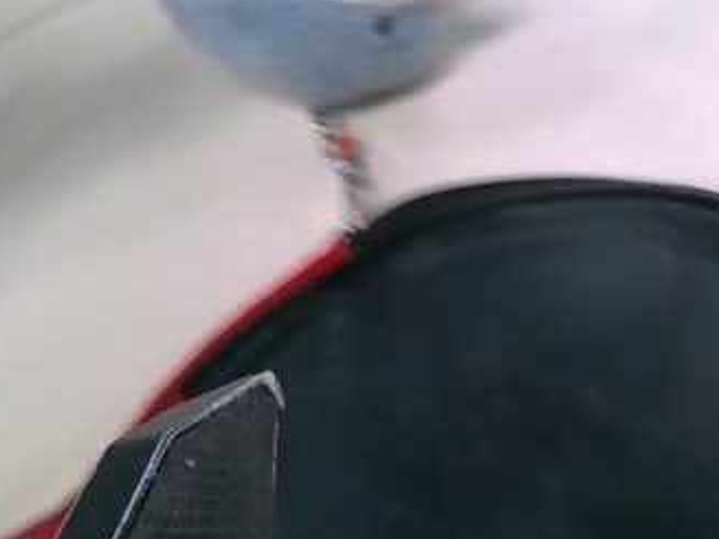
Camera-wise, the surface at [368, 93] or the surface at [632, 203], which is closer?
The surface at [632, 203]

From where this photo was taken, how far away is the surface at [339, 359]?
0.203m

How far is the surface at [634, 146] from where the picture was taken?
0.240m

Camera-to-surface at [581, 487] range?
0.179m

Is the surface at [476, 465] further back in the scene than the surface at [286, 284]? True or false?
False

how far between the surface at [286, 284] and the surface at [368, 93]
0.071m

